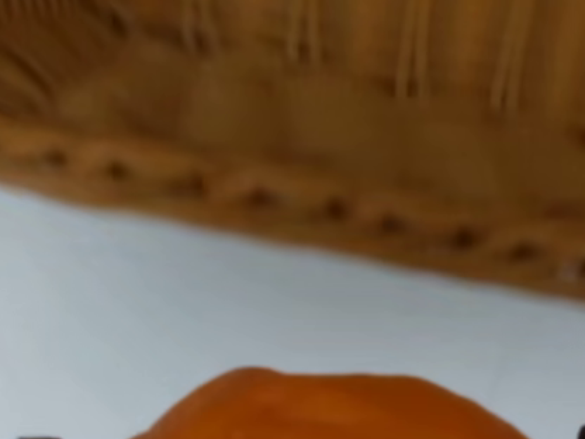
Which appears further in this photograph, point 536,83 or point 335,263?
point 335,263

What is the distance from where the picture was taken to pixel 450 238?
150 mm

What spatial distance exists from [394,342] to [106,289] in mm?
77

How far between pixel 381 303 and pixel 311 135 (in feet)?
0.26

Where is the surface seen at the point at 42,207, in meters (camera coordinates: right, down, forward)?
(-0.062, -0.003, 0.212)

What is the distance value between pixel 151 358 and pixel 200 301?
1.9 centimetres

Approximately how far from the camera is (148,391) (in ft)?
0.71

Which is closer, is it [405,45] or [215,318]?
[405,45]

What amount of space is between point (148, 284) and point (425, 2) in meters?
0.10

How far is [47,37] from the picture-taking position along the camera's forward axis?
16.2cm

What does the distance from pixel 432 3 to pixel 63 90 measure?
0.08m

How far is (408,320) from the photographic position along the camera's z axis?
0.22 m

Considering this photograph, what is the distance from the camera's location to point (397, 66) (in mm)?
184

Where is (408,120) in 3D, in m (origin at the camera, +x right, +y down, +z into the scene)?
(0.024, -0.020, 0.173)

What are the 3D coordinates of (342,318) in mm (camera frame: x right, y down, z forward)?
(13, 26, 222)

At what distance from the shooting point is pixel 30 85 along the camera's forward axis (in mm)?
147

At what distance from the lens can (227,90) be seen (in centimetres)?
16.6

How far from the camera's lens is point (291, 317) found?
0.725ft

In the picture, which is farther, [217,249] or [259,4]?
[217,249]

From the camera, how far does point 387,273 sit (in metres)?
0.22

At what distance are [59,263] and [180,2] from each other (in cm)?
7.5
